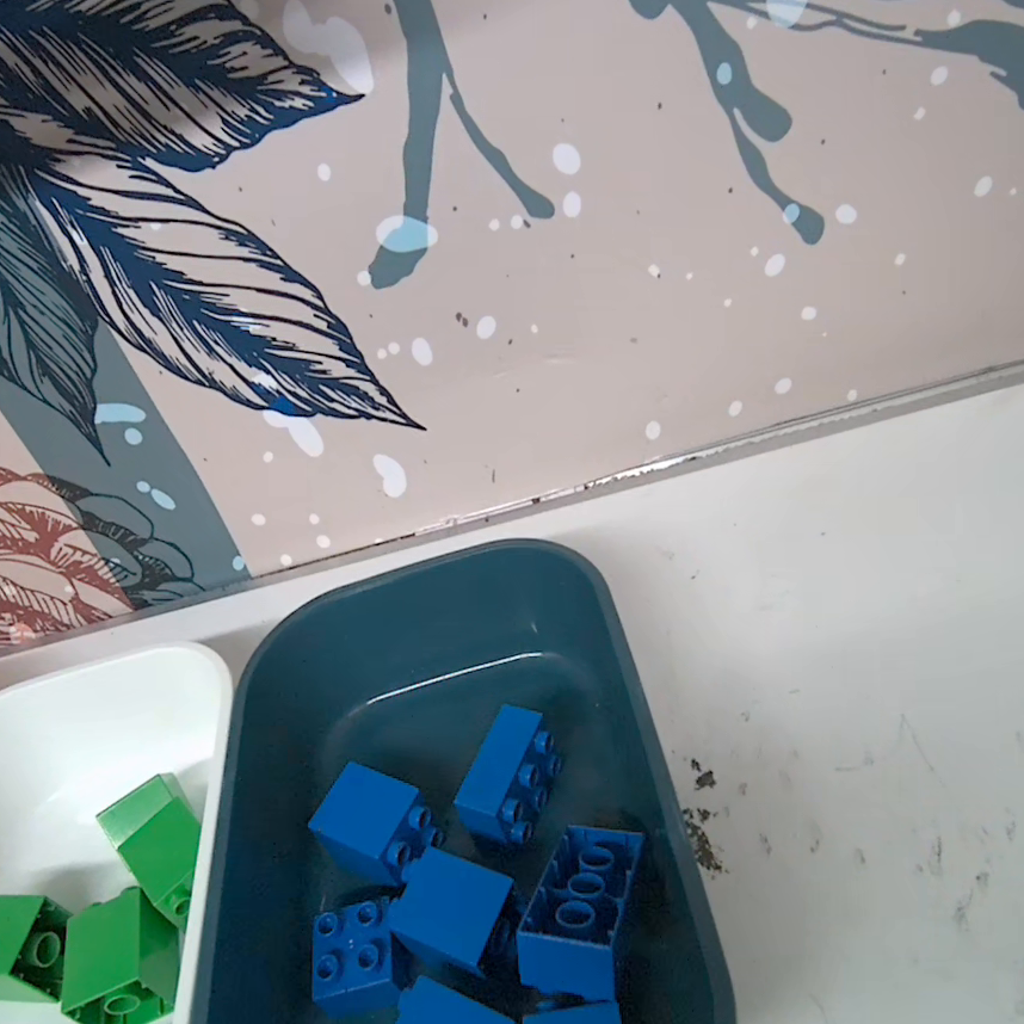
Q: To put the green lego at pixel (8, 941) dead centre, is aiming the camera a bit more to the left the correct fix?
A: Yes
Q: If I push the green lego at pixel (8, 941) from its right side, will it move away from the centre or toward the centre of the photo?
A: Away from the centre
